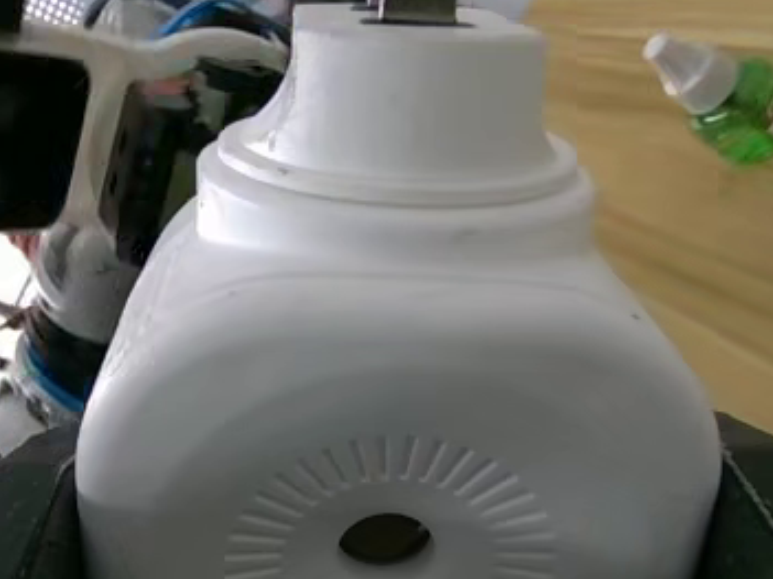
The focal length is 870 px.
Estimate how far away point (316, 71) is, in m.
0.071
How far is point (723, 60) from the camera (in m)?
0.395
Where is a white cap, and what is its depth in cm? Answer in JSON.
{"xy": [699, 71], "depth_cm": 39.2}
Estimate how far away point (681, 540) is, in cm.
7.4
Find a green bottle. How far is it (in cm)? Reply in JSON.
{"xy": [747, 108], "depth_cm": 40.2}
